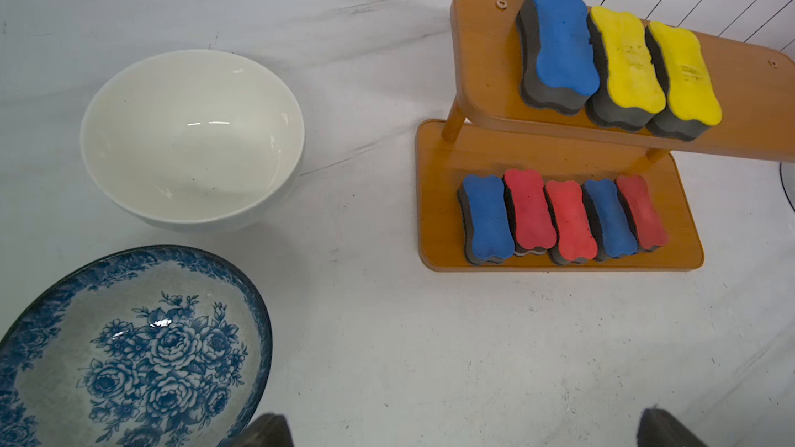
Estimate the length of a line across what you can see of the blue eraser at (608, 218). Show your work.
True span ≈ 6.9 cm
Opposite edges: (600, 180), (618, 257)
Span in pixels = √((618 − 600)² + (257 − 180)²) = 79 px
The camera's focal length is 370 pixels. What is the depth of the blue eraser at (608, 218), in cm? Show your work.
Depth = focal length × true span ÷ span in pixels = 370 × 6.9 ÷ 79 = 32.3 cm
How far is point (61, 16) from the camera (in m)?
0.29
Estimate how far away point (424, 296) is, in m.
0.29
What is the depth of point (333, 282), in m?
0.28
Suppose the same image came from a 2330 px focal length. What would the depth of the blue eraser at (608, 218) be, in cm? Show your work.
Depth = focal length × true span ÷ span in pixels = 2330 × 6.9 ÷ 79 = 203.5 cm
